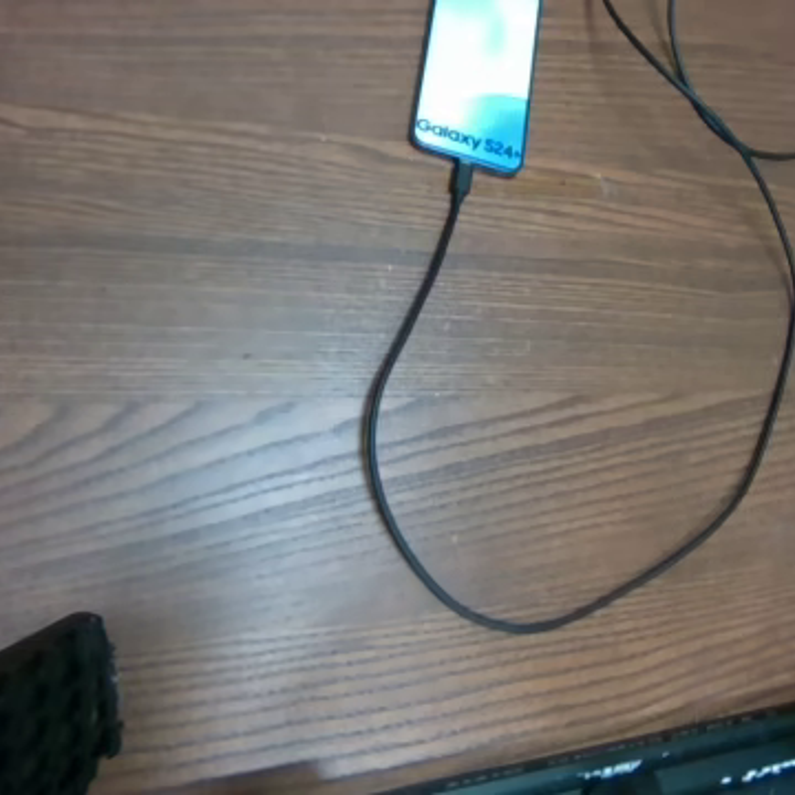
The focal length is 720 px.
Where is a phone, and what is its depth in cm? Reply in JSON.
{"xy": [482, 43], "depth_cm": 47.4}
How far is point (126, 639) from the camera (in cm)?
33.9
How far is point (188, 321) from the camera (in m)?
0.379
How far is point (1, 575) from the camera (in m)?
0.327
